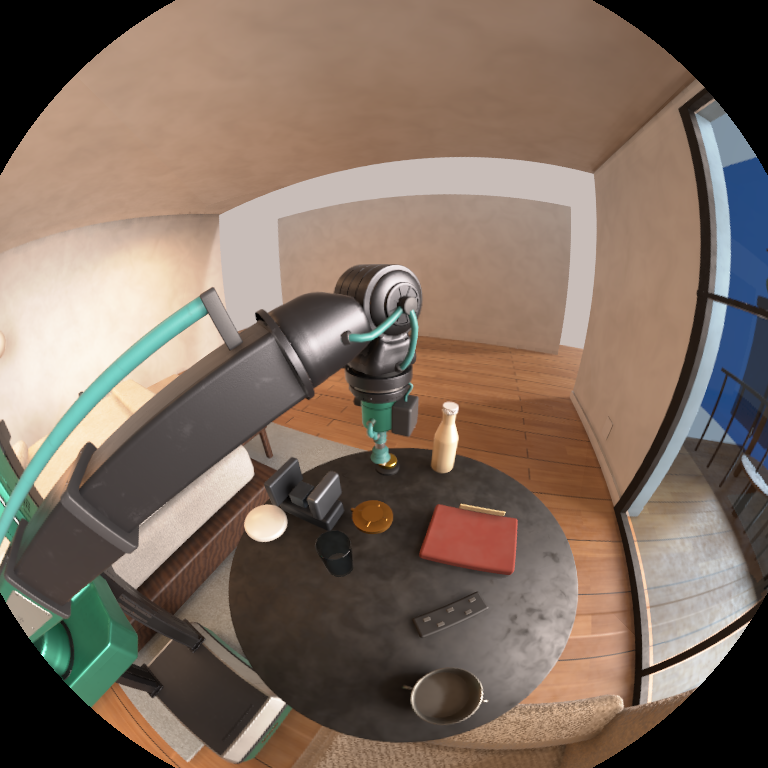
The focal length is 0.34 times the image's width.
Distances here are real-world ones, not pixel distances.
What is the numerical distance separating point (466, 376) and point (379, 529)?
3.124 metres

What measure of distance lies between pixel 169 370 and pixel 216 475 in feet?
12.386

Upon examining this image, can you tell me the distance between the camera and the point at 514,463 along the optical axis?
6.064 feet

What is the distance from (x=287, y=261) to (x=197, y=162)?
165.56 inches

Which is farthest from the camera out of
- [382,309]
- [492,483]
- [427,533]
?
[492,483]

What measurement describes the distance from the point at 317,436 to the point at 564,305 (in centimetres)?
462.6

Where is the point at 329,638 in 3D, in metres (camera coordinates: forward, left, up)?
(0.322, 0.102, -0.478)

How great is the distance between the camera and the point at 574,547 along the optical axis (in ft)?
3.549

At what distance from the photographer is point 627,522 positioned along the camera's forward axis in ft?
3.443

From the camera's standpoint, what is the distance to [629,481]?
1186 millimetres

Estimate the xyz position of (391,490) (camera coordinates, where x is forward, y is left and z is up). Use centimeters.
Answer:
(69.8, -2.1, -29.9)

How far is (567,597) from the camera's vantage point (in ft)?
1.103

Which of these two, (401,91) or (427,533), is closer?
(427,533)

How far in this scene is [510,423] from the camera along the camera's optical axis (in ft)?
7.733

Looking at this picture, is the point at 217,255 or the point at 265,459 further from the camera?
the point at 217,255

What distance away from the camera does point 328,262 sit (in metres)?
5.312

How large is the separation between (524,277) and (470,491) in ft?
15.094

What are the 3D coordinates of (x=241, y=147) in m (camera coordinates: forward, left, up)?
(1.569, 1.407, 2.335)

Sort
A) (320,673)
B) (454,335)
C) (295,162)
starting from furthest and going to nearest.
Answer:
1. (454,335)
2. (295,162)
3. (320,673)

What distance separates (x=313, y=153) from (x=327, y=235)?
3073 millimetres

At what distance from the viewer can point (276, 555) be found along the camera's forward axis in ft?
1.606

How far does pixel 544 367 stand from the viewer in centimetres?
369.4

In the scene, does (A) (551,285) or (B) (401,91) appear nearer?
(B) (401,91)
